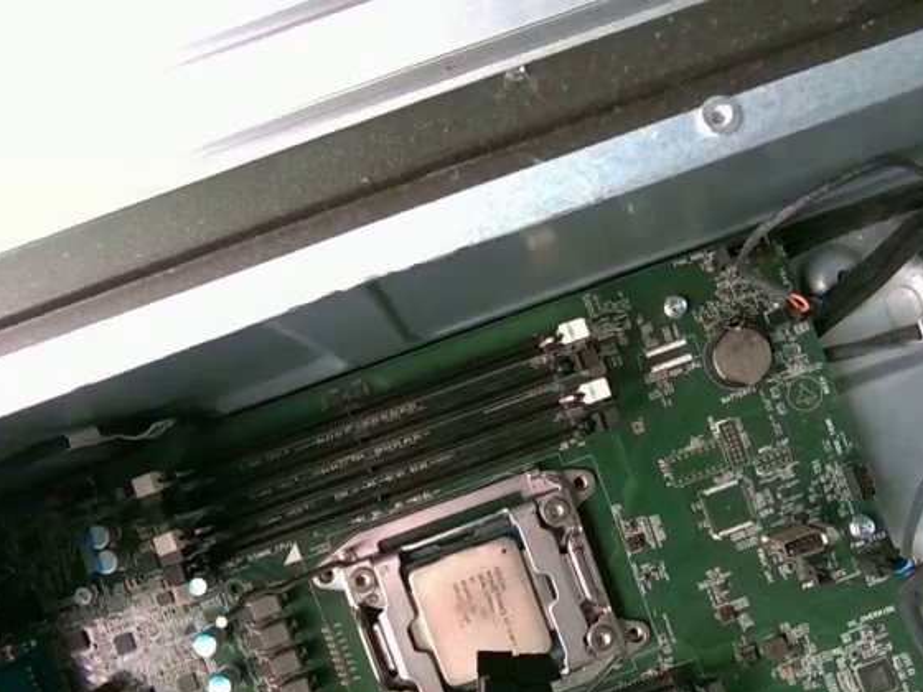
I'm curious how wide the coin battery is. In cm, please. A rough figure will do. 2
